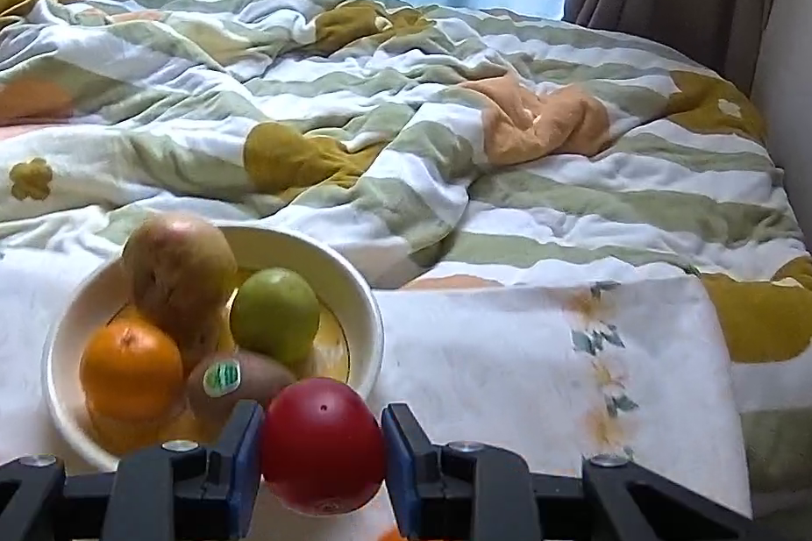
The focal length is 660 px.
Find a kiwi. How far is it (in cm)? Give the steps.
Position in the image: (228, 379)
Endpoints: (188, 402), (278, 363)
Apparent size = sqrt((278 - 188)**2 + (402 - 363)**2) = 98 px
Physical size ~ 5.1 cm
Distance = focal length * physical size / apparent size = 660 * 5.1 / 98 = 34.3 cm
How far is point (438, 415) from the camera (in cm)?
35.6
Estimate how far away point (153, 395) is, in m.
0.33
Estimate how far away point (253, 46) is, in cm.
107.3
